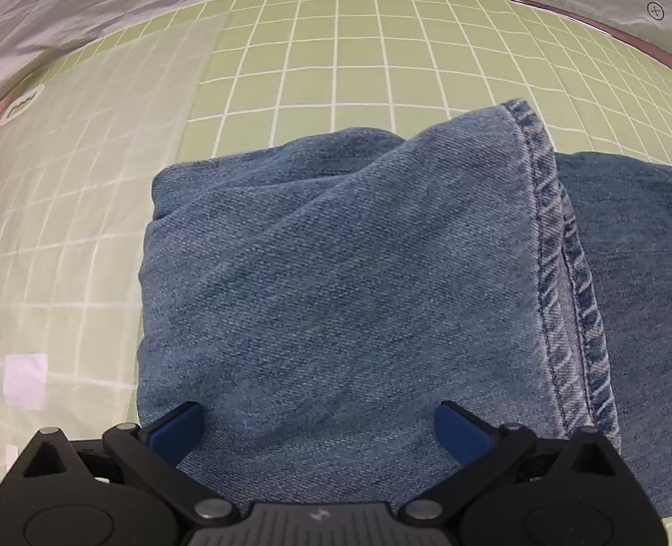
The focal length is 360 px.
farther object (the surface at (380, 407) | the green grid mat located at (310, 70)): green grid mat located at (310, 70)
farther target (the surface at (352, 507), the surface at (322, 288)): surface at (322, 288)
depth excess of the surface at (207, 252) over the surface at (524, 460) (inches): 3
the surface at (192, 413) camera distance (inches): 5
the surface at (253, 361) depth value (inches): 5
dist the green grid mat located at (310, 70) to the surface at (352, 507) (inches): 11
